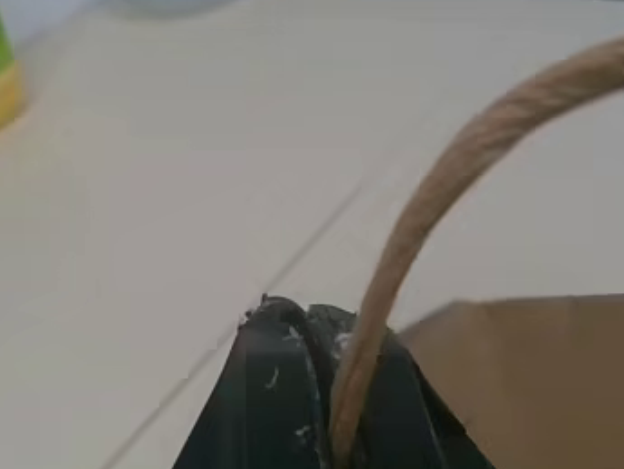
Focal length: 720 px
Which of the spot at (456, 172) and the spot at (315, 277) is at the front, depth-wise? The spot at (456, 172) is closer to the camera.
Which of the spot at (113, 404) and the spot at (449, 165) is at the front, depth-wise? The spot at (449, 165) is closer to the camera.
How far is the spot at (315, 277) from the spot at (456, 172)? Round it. Roughly 32 centimeters in a straight line.
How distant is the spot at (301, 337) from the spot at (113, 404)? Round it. Approximately 27 centimeters.
